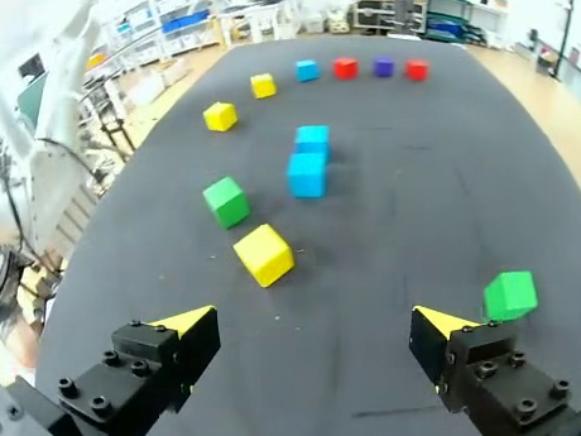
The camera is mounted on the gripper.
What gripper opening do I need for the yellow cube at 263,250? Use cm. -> around 3.2 cm
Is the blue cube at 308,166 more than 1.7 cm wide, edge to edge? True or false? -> true
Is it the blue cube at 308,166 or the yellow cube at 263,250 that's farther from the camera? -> the blue cube
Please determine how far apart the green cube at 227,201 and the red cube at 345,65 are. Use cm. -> around 33.0 cm
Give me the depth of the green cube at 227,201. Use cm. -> around 22.1 cm
